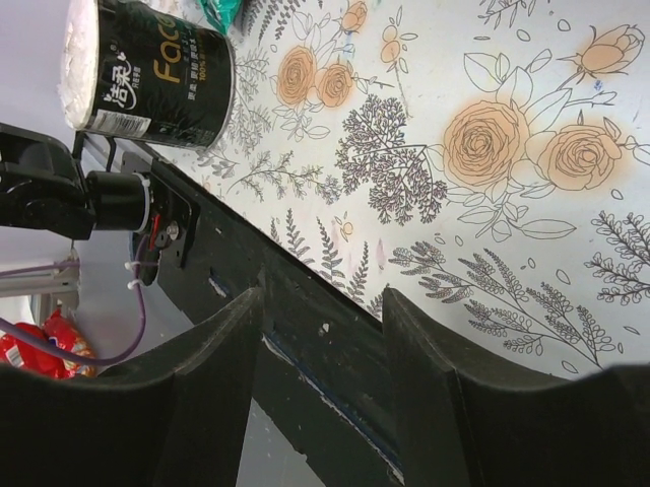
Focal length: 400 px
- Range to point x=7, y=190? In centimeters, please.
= 31.9
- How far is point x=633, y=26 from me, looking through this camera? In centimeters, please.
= 14.4
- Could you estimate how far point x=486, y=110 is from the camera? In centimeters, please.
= 18.2
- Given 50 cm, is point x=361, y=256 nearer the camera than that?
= yes
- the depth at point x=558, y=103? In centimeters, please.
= 16.2
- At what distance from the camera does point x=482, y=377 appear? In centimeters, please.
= 6.8
